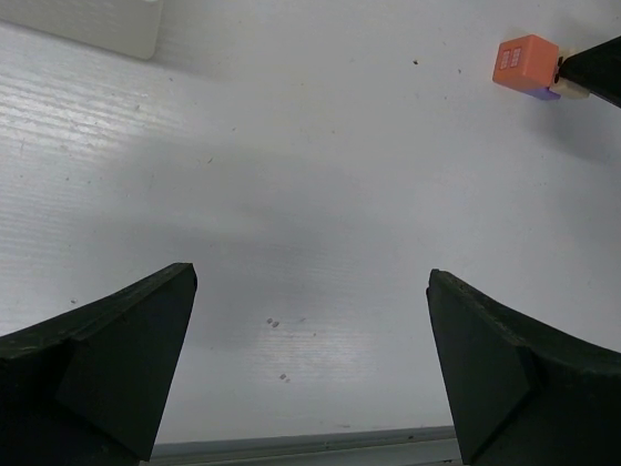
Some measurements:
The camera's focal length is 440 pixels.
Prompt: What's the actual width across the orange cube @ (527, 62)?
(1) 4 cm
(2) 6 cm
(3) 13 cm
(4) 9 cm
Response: (1)

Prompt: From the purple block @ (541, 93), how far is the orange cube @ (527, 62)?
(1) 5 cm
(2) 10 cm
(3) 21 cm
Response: (1)

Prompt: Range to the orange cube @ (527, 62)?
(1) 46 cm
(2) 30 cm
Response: (2)

